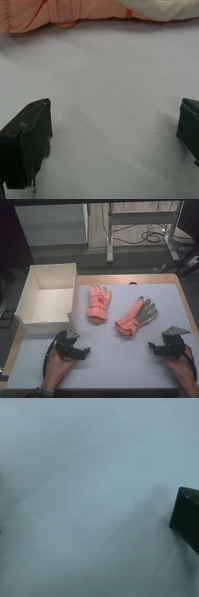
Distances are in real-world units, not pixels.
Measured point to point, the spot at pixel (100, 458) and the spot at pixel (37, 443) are 0.042 m apart.
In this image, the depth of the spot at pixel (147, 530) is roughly 0.103 m.
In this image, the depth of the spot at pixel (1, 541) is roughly 0.086 m.
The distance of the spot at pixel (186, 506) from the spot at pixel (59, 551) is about 0.062 m.
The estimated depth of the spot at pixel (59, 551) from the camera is 0.090 m.
